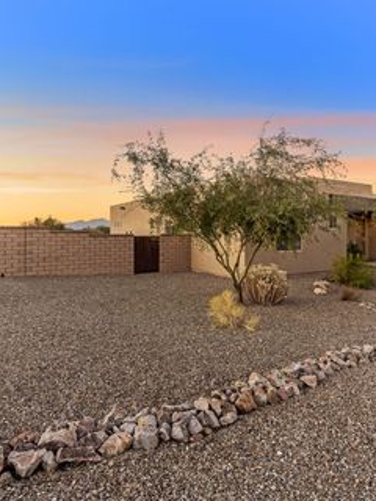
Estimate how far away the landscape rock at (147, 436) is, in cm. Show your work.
Edge pixels: (133, 437), (159, 437)
Physical size ≈ 20.9 cm
Size in the image = 159 − 133 = 26 px
Focal length ≈ 340 px
Distance from the camera = focal length × physical size ÷ size in the image = 340 × 20.9 ÷ 26 = 273.3 cm
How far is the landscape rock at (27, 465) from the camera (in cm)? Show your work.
Edge pixels: (7, 460), (43, 460)
Physical size ≈ 25.9 cm
Size in the image = 43 − 7 = 36 px
Distance from the camera = focal length × physical size ÷ size in the image = 340 × 25.9 ÷ 36 = 244.6 cm
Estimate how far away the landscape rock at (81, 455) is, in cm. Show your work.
Edge pixels: (55, 460), (100, 456)
Physical size ≈ 34.0 cm
Size in the image = √((100 − 55)² + (460 − 456)²) = 45 px
Distance from the camera = focal length × physical size ÷ size in the image = 340 × 34.0 ÷ 45 = 256.9 cm
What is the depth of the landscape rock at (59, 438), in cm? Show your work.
Edge pixels: (38, 441), (76, 436)
Physical size ≈ 30.5 cm
Size in the image = √((76 − 38)² + (441 − 436)²) = 38 px
Distance from the camera = focal length × physical size ÷ size in the image = 340 × 30.5 ÷ 38 = 272.9 cm
